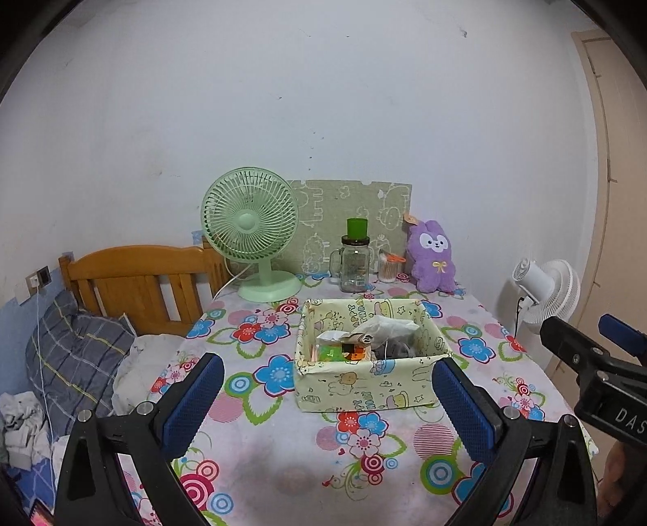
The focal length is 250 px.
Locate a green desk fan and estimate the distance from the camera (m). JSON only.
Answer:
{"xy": [253, 231], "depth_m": 0.504}

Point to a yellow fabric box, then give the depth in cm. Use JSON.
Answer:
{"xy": [365, 392], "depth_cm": 27.7}

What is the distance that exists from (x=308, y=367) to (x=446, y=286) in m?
0.519

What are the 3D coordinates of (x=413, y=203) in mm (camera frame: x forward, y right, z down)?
(717, 272, -186)

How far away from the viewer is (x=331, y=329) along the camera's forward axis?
412 mm

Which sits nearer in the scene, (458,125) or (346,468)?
(346,468)

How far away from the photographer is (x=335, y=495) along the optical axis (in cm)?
18.1

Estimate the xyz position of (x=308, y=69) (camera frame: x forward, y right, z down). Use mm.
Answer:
(576, -46, -572)

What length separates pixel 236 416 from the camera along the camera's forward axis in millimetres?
286

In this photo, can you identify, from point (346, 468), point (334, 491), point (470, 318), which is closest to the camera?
point (334, 491)

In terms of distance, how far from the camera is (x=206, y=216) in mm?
501

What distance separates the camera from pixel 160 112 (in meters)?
0.586

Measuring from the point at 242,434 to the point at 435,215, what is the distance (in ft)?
2.476

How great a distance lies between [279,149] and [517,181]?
82.4cm

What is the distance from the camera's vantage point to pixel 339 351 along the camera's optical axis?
33.2 cm

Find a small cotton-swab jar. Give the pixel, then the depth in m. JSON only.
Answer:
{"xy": [389, 270], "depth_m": 0.697}

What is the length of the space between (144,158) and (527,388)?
1165 millimetres

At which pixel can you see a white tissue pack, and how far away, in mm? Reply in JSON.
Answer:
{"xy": [387, 327], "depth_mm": 341}

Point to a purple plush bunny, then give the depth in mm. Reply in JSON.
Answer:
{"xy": [432, 258], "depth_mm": 641}

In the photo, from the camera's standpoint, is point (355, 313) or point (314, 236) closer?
point (355, 313)

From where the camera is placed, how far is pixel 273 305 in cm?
59.2

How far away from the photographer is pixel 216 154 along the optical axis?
655mm

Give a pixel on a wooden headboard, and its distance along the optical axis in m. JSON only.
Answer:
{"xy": [136, 280], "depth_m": 0.745}
